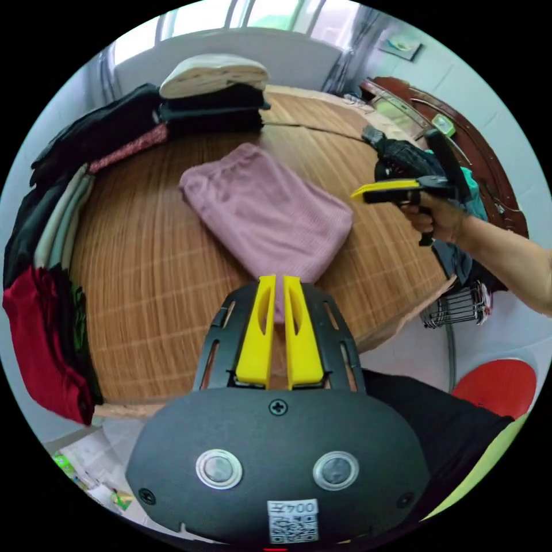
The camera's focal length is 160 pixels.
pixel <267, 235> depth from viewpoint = 34.4 cm
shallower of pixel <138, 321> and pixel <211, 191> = pixel <138, 321>
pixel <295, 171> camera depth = 46.4 cm
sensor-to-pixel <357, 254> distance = 41.5 cm
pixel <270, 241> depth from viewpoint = 34.1 cm
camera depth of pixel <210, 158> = 42.3 cm
